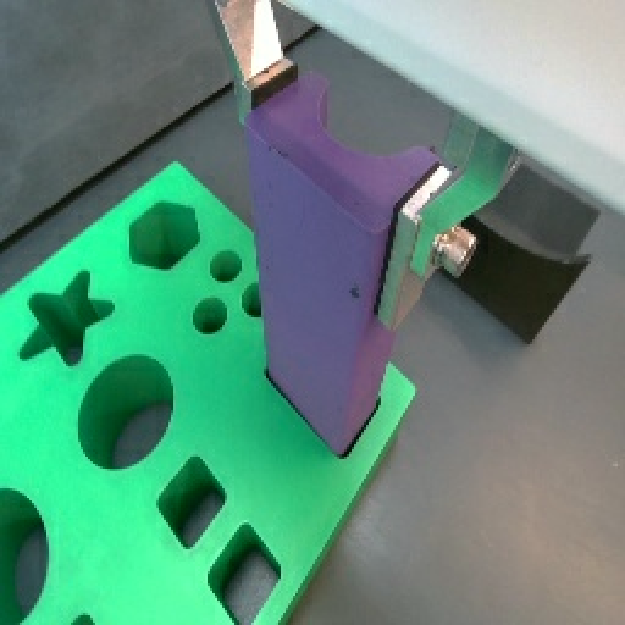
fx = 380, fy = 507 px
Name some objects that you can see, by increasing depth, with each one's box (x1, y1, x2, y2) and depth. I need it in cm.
1. green shape sorter board: [0, 164, 415, 625], 23.3 cm
2. black plastic part: [457, 166, 598, 342], 25.0 cm

